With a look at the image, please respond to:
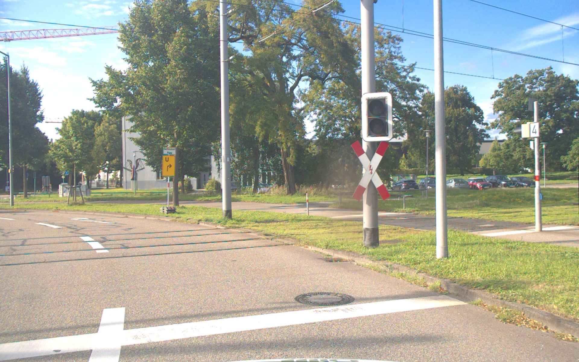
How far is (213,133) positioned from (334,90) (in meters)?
16.5

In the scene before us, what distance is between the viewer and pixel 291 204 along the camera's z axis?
27493mm

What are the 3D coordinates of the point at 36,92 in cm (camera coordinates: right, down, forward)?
(-2489, -791, 4712)

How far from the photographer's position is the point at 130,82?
878 inches

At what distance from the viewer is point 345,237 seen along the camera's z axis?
12.9m

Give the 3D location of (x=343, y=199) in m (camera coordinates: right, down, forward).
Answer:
(3.05, 1.28, 30.41)

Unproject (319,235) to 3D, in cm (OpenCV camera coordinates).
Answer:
(70, 149, 1324)

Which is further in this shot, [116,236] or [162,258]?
[116,236]

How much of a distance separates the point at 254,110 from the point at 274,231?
1289cm

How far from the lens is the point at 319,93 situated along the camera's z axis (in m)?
37.8

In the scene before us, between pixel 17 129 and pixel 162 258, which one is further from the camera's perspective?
pixel 17 129

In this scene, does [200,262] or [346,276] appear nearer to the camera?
[346,276]

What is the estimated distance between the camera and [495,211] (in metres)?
21.2

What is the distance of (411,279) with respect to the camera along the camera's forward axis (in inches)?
295

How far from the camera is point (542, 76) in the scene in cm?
7130

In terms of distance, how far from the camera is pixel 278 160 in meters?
40.9

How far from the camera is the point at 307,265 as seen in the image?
29.1ft

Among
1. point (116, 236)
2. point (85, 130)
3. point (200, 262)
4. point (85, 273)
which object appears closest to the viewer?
point (85, 273)

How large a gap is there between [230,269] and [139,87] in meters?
15.2

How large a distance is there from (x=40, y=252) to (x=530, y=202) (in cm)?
2444

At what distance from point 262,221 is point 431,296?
11744 mm

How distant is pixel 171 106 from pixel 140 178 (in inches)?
2062

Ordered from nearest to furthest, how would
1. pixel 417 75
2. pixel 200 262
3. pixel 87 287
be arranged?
pixel 87 287 → pixel 200 262 → pixel 417 75
